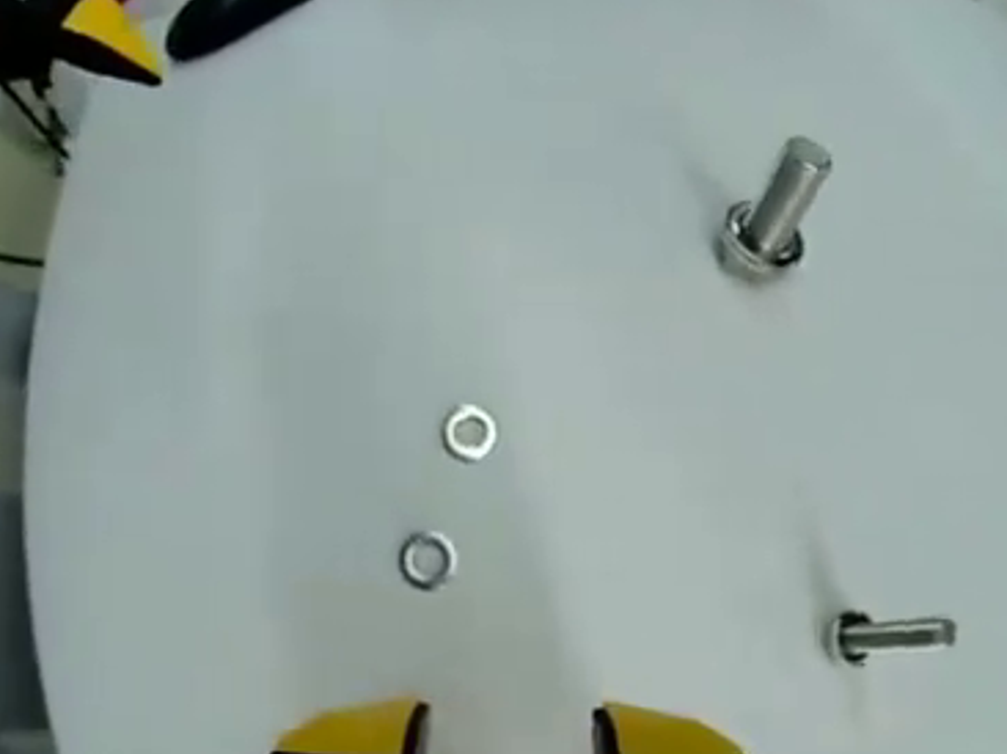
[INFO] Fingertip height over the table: 5.0 centimetres
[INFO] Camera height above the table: 18.8 centimetres
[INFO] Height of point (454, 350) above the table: 0.0 centimetres
